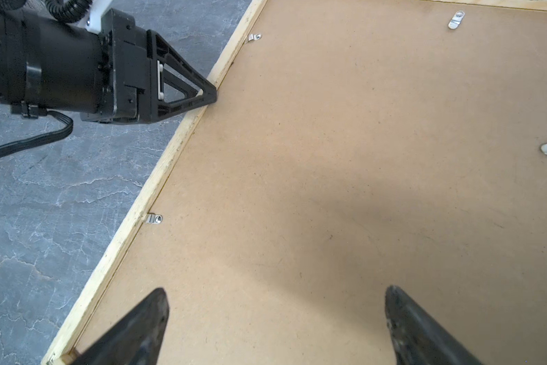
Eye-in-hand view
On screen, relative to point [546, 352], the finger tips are higher.
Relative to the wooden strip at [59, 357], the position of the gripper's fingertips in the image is higher.
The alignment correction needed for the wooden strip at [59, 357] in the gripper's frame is 0.186 m left and 0.141 m down.
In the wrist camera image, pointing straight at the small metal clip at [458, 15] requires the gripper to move up.
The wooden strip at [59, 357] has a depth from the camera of 0.203 m.
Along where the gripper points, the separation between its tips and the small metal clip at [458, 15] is 0.198 m.
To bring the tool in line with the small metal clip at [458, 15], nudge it right.
